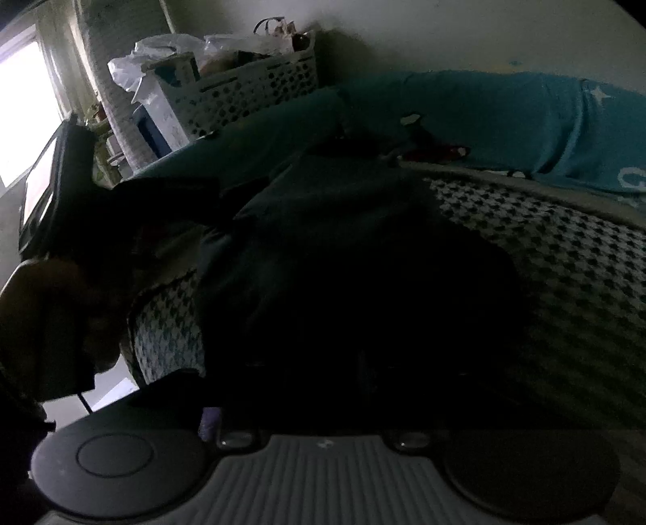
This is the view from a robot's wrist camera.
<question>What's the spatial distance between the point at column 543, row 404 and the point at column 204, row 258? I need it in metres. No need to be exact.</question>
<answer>They're about 0.28 m apart.</answer>
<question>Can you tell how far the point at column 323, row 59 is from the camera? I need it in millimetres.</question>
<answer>Maybe 622 mm.</answer>
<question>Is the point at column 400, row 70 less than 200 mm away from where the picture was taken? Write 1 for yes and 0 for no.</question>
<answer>0</answer>
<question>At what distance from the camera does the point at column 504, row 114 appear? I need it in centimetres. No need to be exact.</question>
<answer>About 34 cm from the camera.</answer>
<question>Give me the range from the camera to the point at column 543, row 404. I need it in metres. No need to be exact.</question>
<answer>Roughly 0.16 m.</answer>
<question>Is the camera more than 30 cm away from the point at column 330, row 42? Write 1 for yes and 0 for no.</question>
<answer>1</answer>
